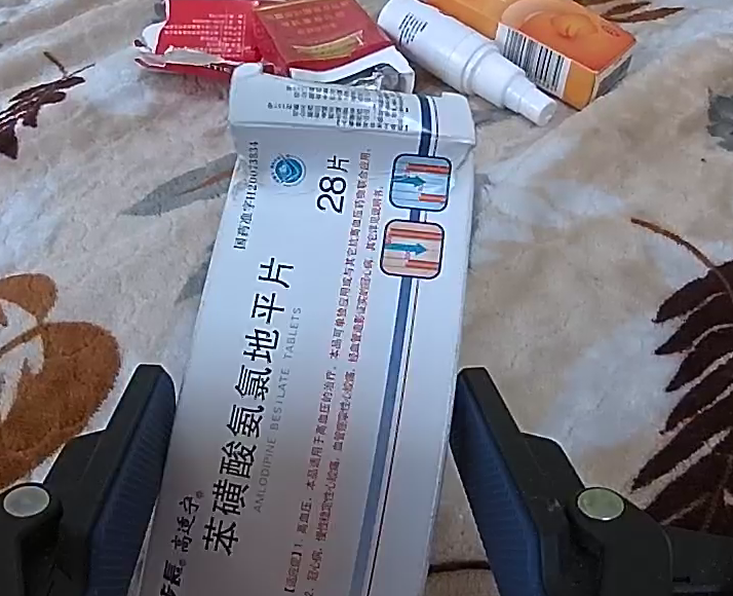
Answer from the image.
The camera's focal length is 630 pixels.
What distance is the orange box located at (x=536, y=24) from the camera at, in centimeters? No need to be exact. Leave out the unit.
27
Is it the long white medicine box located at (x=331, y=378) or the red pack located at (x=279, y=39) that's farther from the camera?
red pack
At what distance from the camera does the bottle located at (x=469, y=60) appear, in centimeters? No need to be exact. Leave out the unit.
27
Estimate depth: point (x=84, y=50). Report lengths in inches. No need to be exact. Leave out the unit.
14
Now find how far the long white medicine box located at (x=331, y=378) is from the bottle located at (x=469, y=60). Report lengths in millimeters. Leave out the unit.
208
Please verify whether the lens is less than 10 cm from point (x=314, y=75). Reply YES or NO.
NO
